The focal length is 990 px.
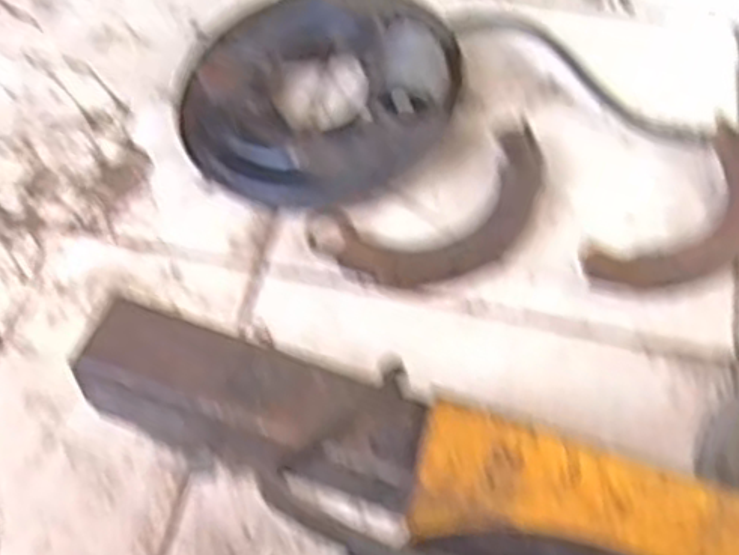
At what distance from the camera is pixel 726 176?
2.951ft

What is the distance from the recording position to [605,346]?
2.677 feet

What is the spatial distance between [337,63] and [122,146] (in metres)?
0.23

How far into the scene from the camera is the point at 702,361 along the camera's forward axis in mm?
815

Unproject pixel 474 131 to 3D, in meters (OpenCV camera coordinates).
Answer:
(0.098, -0.136, 0.925)

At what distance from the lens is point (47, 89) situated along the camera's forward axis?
97.7 cm

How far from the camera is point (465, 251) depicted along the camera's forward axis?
34.05 inches

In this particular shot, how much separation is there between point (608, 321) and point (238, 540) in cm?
35.0

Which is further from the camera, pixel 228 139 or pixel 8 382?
pixel 228 139

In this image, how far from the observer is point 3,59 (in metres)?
1.00

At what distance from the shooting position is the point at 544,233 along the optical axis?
0.87 meters

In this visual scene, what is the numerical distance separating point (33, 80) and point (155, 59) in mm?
123

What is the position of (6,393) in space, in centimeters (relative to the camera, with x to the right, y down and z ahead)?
(-29.5, 9.4, 79.5)

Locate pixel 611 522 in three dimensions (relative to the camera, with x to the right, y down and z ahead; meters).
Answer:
(0.139, 0.141, 0.573)

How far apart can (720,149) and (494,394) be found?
32.1 cm

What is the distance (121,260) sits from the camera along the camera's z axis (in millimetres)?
876

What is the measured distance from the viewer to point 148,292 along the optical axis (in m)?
0.86

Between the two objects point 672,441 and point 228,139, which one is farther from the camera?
point 228,139

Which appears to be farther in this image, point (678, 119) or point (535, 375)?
point (678, 119)

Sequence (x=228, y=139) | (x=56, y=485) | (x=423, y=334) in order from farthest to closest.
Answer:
(x=228, y=139) > (x=423, y=334) > (x=56, y=485)

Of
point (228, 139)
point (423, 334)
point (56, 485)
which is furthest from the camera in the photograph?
point (228, 139)

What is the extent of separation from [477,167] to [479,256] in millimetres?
91

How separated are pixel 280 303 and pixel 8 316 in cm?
23.4
